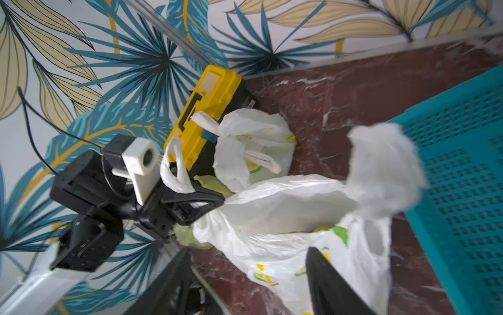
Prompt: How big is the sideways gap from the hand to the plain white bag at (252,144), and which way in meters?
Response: 0.011 m right.

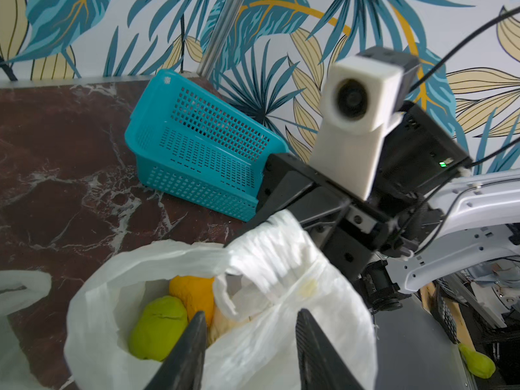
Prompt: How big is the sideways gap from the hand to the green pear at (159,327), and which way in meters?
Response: 0.102 m left.

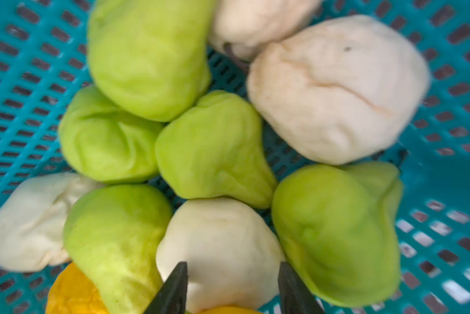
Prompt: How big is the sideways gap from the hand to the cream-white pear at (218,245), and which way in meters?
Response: 0.008 m left.

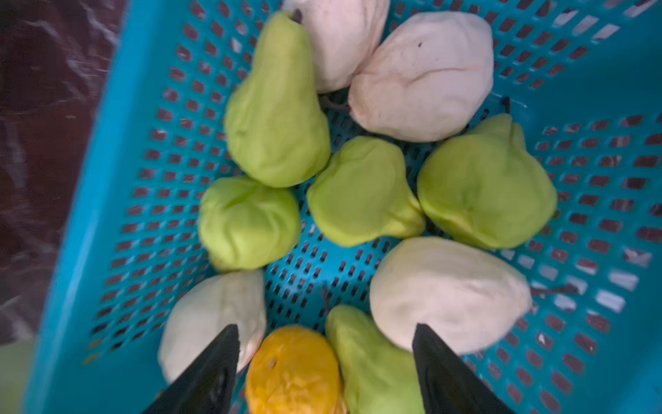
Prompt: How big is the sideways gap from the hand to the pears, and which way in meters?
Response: 0.021 m right.

